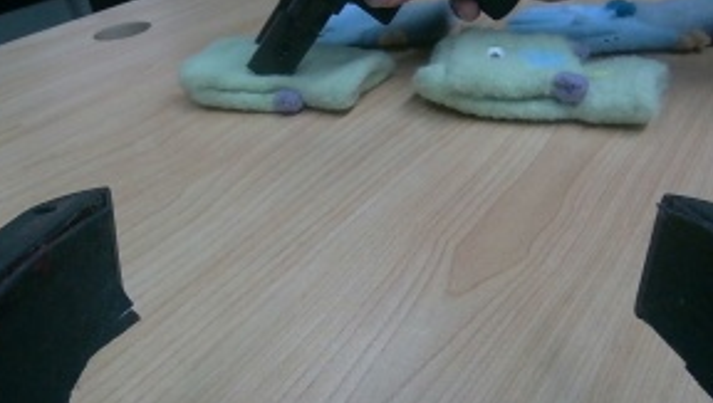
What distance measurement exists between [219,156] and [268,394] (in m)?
0.142

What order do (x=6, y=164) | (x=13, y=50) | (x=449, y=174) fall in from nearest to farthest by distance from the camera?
(x=449, y=174)
(x=6, y=164)
(x=13, y=50)

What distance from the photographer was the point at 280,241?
0.207 m

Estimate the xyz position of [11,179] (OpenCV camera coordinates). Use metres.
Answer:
(-0.175, -0.011, 0.262)

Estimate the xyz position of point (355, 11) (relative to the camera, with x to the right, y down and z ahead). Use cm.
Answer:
(-0.1, -14.3, 40.2)

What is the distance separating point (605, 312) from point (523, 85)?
0.414 feet

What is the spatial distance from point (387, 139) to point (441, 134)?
2.7 centimetres

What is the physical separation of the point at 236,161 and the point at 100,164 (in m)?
0.073

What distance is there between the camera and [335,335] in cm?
16.8

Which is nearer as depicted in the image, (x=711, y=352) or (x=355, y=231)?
(x=711, y=352)

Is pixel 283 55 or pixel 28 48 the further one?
pixel 28 48

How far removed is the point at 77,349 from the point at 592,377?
13.1 cm

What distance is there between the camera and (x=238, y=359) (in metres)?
0.163

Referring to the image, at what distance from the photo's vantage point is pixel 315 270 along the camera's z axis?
0.632ft

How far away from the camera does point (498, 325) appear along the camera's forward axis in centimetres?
16.7

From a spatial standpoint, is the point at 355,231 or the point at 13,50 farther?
the point at 13,50

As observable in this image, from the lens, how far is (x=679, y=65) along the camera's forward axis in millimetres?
307

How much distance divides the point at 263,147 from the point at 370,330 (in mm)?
130

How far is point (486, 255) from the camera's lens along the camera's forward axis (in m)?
0.192

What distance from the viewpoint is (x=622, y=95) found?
0.821ft

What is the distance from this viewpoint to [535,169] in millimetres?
234

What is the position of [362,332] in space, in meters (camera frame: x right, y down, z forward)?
(0.002, 0.041, 0.168)

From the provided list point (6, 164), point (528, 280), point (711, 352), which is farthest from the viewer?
point (6, 164)
